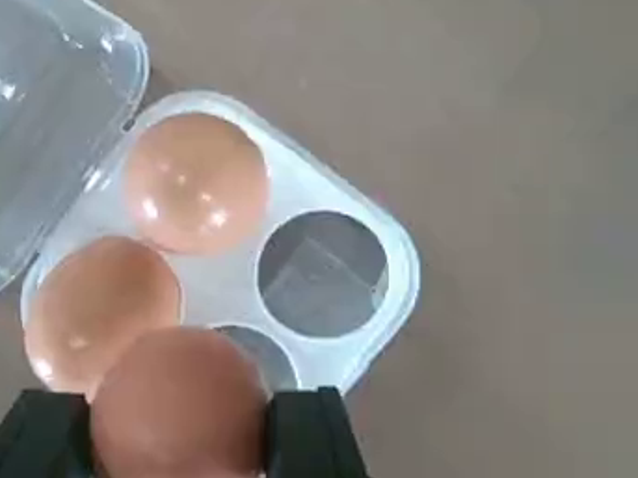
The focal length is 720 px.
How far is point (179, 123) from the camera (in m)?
0.204
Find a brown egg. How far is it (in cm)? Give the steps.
Position in the image: (177, 408)
Edge pixels: (92, 432), (261, 432)
Span in the image = 261 - 92 = 169 px
True span ≈ 3.1 cm
Depth = focal length × true span / span in the image = 720 × 3.1 / 169 = 13.2 cm
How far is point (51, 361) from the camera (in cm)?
20.4
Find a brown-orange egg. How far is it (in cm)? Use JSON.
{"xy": [112, 294], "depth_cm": 21.2}
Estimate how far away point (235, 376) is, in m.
0.132
